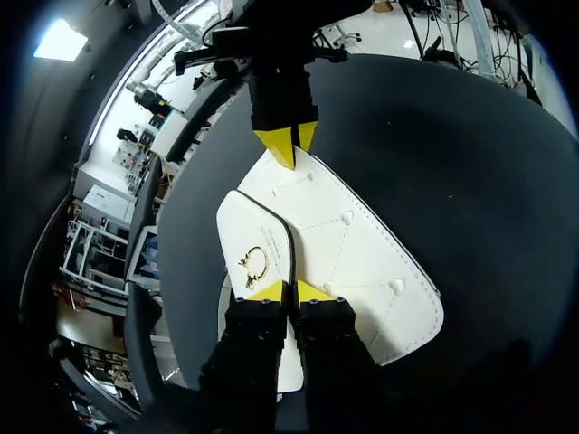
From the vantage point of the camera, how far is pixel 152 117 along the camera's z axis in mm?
3274

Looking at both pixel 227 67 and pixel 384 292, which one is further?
pixel 227 67

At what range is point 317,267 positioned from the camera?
4.49 inches

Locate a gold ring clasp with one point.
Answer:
[254, 264]

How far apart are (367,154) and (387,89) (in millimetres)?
114

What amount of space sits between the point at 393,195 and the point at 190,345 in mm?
378

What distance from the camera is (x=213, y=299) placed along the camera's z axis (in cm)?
24.6

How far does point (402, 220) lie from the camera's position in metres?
0.137

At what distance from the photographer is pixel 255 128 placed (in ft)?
0.442

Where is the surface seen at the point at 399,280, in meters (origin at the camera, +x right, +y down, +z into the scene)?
(0.055, 0.033, 0.080)

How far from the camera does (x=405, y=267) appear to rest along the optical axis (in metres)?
0.081

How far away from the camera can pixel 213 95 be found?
1071mm

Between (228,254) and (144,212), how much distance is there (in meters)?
1.405

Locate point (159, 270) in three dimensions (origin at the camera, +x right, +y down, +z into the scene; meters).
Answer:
(-0.376, 0.162, 0.447)

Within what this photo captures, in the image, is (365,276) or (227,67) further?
(227,67)

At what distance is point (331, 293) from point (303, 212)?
0.194 ft

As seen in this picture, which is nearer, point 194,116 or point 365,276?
point 365,276

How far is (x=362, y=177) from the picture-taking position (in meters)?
0.173
